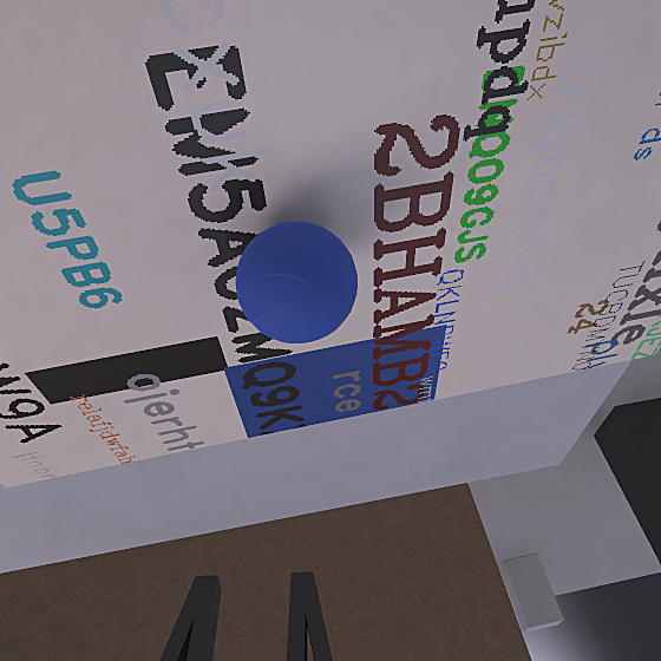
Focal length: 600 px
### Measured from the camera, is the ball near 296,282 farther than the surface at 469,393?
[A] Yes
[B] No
B

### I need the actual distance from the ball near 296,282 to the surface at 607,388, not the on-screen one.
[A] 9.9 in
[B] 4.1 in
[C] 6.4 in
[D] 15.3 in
A

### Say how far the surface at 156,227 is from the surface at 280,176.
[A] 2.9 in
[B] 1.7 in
B

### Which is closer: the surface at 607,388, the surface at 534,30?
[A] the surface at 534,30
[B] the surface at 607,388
A

